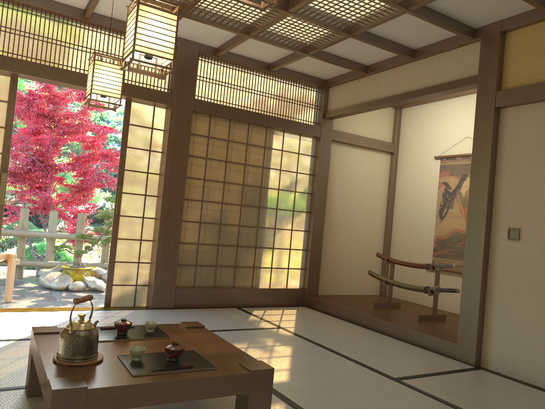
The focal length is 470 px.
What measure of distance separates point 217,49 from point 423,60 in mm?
2269

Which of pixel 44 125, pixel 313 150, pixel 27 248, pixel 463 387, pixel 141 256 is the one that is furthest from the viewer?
pixel 27 248

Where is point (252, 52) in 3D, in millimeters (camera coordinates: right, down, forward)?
(-232, -1763, 5496)

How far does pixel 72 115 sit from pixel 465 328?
19.6ft

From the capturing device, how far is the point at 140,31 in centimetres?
240

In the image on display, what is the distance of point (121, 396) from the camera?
194 cm

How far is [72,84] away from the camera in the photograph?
466 cm

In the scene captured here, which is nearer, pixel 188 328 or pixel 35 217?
pixel 188 328

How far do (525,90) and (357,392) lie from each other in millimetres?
2749

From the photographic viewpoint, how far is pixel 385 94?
17.6 ft

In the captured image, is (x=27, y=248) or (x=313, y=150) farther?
(x=27, y=248)

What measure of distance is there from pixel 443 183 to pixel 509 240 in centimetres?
236

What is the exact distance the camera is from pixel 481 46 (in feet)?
13.9

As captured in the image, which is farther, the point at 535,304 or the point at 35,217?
the point at 35,217

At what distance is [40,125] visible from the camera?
23.1 ft

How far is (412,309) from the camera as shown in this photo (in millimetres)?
5891

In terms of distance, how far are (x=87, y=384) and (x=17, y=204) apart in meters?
9.42

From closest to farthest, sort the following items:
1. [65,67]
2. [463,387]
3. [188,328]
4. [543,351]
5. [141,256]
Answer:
[188,328] < [463,387] < [543,351] < [65,67] < [141,256]

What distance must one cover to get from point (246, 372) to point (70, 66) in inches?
150

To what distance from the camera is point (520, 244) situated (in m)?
3.85

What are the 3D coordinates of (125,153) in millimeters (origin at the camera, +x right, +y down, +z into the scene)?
(-1595, -557, 5115)

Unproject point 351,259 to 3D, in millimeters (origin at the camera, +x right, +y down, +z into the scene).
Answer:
(1102, 766, 6627)

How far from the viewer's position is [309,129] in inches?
241
